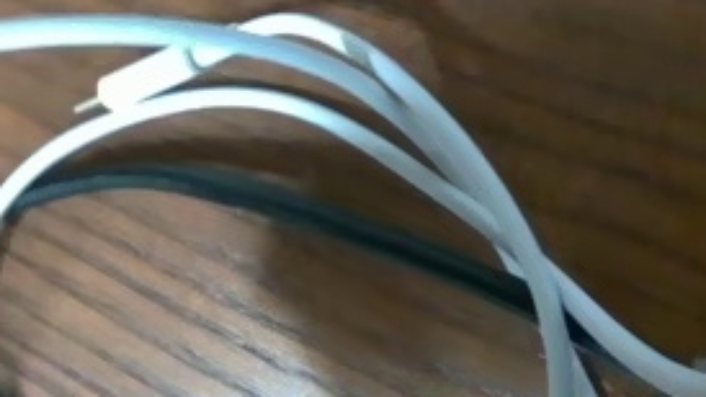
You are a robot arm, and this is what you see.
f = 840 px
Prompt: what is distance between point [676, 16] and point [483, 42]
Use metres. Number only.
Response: 0.025

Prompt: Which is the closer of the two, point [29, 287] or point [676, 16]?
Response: point [676, 16]

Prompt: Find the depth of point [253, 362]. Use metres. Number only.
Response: 0.131

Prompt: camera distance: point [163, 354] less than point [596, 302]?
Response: no

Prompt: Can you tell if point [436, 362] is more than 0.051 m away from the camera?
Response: yes

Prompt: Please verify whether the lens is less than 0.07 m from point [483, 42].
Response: no

